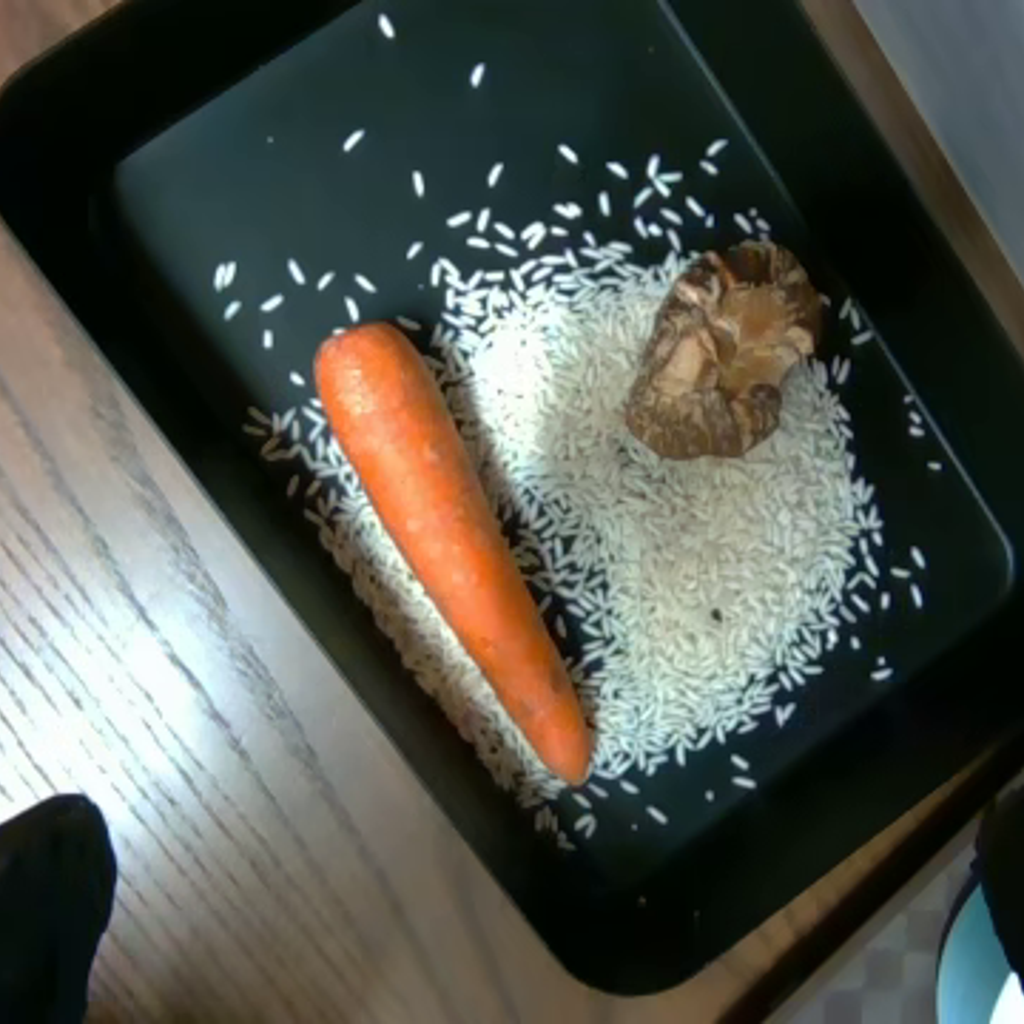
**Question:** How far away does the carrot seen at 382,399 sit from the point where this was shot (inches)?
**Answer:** 9 inches

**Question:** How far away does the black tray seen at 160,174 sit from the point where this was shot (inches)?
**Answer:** 10 inches

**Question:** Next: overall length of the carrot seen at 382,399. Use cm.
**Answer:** 13 centimeters

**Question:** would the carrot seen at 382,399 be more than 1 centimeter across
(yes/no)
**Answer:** yes

